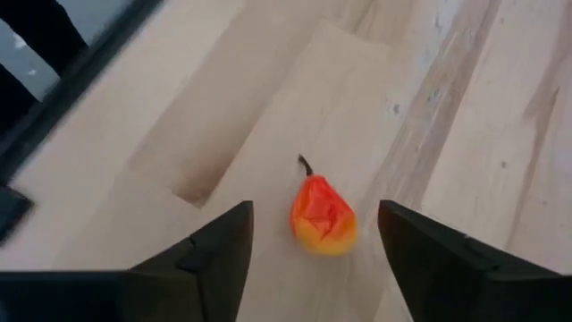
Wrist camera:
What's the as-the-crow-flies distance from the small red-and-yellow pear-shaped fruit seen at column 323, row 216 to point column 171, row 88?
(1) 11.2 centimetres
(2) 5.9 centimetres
(1)
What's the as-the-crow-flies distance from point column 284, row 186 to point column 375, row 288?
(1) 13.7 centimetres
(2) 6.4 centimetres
(2)
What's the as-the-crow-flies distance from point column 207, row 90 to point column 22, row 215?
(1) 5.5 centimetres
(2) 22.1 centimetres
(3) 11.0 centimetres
(3)
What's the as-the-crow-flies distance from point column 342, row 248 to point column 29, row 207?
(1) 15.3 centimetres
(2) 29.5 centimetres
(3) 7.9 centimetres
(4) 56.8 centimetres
(1)
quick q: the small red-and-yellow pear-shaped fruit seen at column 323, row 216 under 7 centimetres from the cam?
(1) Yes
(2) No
(2)
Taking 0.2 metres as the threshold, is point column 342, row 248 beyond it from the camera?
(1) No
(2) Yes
(1)
